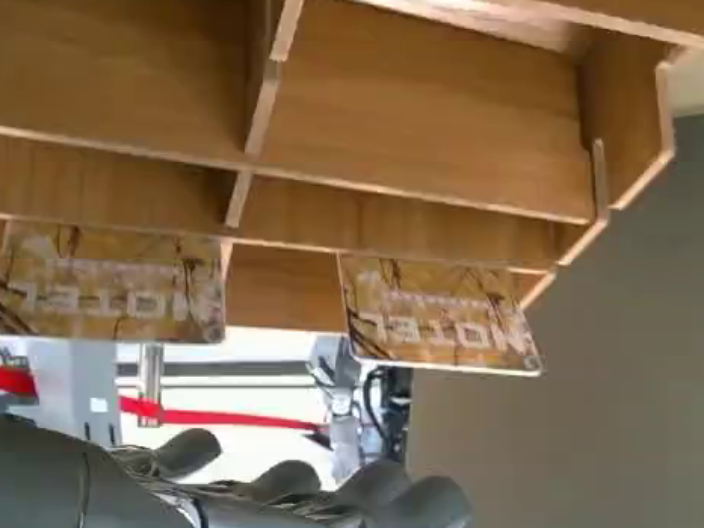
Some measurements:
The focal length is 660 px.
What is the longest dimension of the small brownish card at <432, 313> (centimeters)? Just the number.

5.4

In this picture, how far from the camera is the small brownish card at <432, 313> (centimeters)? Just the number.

18.8

